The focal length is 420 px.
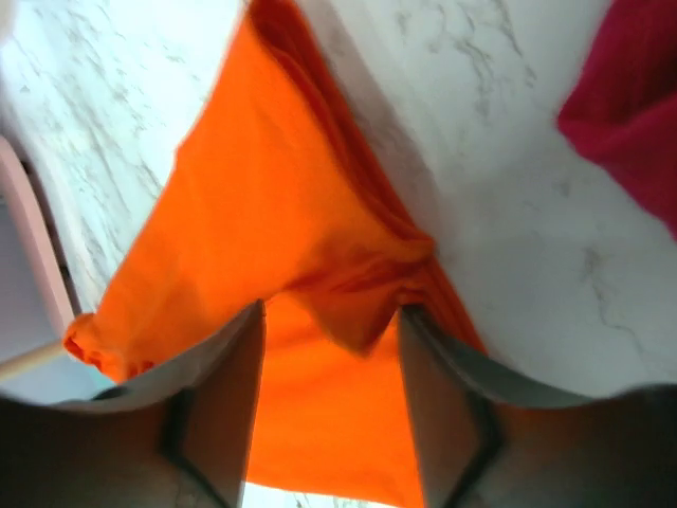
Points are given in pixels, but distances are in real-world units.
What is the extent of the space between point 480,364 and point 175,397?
0.06m

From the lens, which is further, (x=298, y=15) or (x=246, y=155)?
(x=246, y=155)

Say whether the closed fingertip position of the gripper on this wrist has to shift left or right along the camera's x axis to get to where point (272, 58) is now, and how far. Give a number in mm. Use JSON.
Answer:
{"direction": "left", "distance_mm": 20}

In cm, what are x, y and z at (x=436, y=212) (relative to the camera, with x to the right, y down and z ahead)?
(3.2, -1.4, 13.2)

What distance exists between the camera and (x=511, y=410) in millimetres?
55

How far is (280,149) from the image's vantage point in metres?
0.16

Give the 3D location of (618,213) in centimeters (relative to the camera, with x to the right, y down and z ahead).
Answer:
(6.7, -1.0, 9.7)

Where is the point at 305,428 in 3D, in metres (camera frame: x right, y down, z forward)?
(-0.017, 0.092, 0.219)

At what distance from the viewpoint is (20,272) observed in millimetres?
793

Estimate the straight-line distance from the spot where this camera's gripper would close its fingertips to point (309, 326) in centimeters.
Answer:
4.3

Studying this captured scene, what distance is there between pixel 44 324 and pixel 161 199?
71.9 centimetres

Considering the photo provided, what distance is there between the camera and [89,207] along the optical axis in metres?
0.42

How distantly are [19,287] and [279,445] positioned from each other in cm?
79.6

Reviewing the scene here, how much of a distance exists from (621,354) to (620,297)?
16 millimetres

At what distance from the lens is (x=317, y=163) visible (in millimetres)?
147

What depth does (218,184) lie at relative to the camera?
0.681 ft

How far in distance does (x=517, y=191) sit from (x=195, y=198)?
17.3 centimetres

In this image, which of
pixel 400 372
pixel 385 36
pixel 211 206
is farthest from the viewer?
pixel 211 206

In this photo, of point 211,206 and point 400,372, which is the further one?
point 211,206

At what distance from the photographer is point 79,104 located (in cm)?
33.9

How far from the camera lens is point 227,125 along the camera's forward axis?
0.606 ft

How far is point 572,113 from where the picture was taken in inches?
2.73

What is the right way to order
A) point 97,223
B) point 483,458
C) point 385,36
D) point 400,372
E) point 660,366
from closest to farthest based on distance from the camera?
point 483,458 → point 660,366 → point 385,36 → point 400,372 → point 97,223

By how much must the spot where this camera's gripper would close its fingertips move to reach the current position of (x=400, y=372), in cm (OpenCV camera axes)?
(2.7, 2.5, 1.2)

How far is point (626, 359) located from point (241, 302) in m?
0.18

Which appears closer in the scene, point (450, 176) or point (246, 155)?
point (450, 176)

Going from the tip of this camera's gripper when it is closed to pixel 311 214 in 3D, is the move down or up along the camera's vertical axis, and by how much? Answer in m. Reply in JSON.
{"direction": "up", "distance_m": 0.037}
